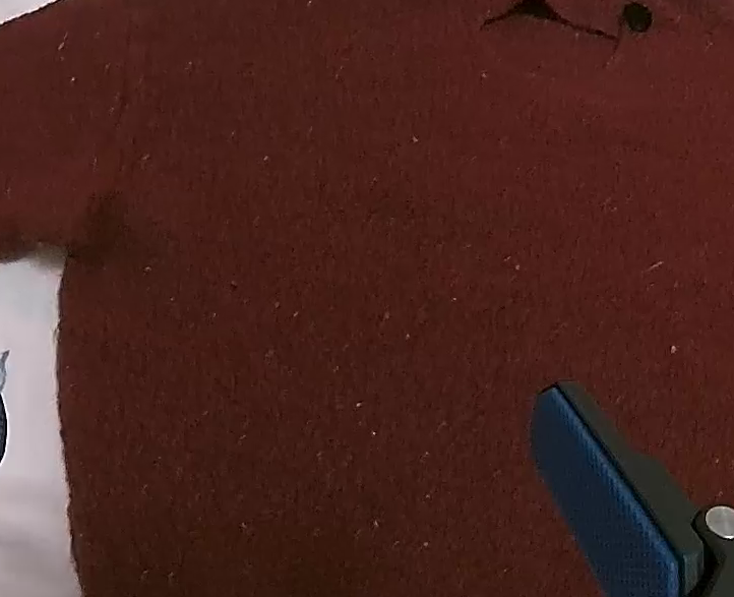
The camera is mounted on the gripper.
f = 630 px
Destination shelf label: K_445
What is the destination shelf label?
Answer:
K_445
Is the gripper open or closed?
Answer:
Can't tell, only one finger is clearly visible
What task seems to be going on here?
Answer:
Probably handling or folding clothing
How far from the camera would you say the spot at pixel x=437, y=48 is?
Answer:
12.2 in
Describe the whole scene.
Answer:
A dark red, fuzzy knit garment lies spread out on a pale surface and fills most of the view. There is a round black spot like a button near the top, and a blue-padded gripper finger reaches in from the lower right. Part of a dark blue shape shows at the left edge.
